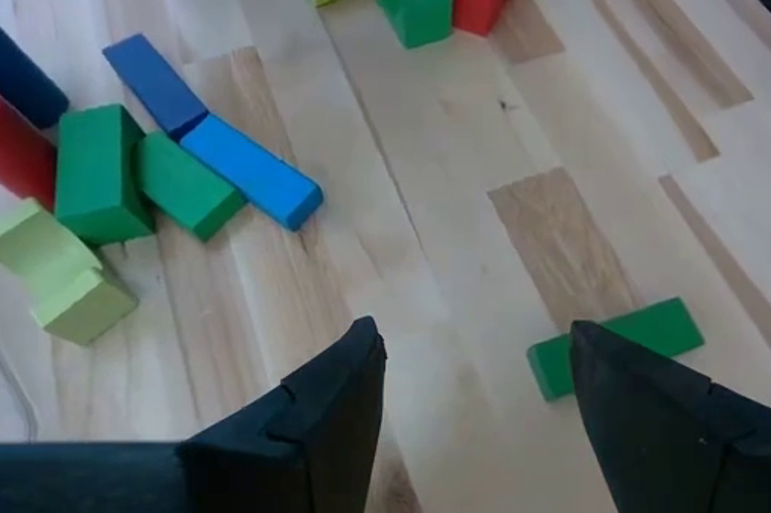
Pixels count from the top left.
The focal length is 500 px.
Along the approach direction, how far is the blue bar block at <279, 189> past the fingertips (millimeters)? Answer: 143mm
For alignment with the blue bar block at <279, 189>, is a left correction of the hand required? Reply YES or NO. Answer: YES
